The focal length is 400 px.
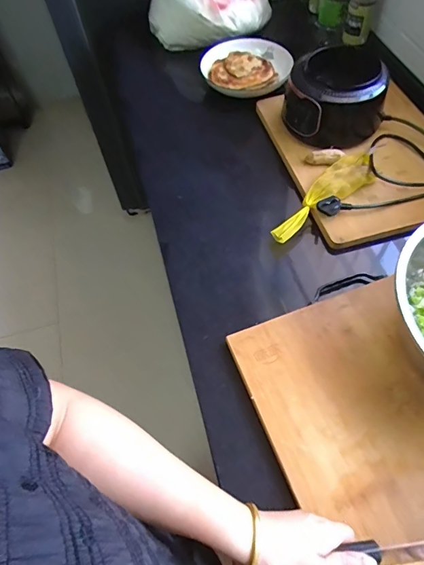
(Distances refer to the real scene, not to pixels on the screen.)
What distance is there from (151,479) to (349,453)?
0.256m

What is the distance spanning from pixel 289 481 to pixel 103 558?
302 mm

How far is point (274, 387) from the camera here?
51.2cm

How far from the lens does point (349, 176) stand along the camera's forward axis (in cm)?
67.3

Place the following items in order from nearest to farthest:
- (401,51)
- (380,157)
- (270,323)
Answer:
(270,323) → (380,157) → (401,51)

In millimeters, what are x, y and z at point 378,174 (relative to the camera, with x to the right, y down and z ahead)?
(283, -184, 680)

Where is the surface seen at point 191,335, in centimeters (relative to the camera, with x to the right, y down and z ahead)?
(-2.9, 7.7, 58.2)

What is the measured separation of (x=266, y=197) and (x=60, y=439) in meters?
0.493

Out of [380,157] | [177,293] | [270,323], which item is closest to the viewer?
[270,323]

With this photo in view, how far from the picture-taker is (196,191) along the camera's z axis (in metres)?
0.669

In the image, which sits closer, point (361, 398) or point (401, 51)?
point (361, 398)

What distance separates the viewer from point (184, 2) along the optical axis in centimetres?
89.3

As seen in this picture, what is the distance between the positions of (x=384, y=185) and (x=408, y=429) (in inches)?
15.88

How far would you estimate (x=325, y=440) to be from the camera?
1.558 feet

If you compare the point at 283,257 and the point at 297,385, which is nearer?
the point at 297,385

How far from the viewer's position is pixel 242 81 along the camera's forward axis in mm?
821

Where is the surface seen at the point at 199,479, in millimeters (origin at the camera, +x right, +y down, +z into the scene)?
(-11, 170, 346)

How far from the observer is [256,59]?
0.848 m

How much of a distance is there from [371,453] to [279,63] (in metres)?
0.777

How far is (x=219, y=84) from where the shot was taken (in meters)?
0.808

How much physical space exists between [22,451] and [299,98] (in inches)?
27.32

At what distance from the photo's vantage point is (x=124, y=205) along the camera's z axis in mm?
1728
